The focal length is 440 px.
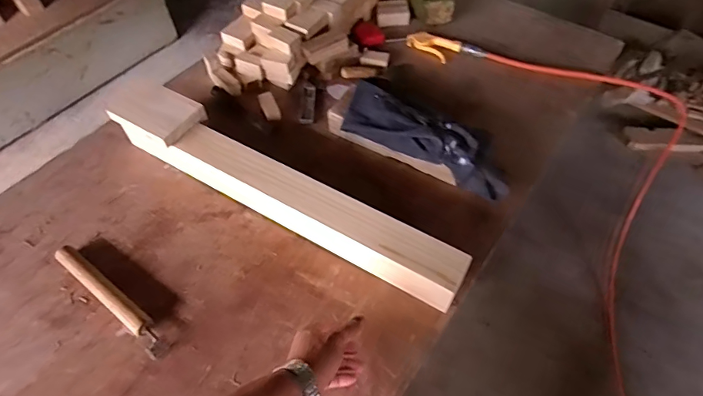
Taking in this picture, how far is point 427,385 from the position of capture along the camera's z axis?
53.01 inches

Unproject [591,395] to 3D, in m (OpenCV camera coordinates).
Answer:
(0.741, 0.608, 1.363)

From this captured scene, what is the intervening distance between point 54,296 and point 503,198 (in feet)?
2.671

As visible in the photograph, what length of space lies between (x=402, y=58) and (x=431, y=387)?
96.4 centimetres

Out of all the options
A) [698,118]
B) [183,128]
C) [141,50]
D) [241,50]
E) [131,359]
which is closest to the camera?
[131,359]

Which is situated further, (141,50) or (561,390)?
(141,50)

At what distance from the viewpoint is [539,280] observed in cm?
172.5

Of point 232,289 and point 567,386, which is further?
point 567,386

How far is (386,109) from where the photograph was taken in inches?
35.57

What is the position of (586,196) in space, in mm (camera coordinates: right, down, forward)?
(974, -8, 1831)

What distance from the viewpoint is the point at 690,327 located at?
5.478ft

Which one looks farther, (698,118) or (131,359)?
(698,118)

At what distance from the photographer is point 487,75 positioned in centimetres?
110.3

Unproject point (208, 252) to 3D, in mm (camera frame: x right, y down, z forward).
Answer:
(-262, 100, 812)

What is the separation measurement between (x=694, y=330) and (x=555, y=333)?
0.620m

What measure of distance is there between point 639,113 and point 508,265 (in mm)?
1386

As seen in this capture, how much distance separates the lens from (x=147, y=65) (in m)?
2.442

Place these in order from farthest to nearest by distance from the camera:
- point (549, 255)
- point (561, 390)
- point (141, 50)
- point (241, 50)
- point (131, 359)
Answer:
1. point (141, 50)
2. point (549, 255)
3. point (561, 390)
4. point (241, 50)
5. point (131, 359)

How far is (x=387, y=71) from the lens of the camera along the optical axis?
1089 mm

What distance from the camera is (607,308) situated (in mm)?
1601

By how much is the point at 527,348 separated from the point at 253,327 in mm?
1068

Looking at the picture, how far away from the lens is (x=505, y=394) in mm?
1399

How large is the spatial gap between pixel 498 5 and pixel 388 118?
53.8 cm
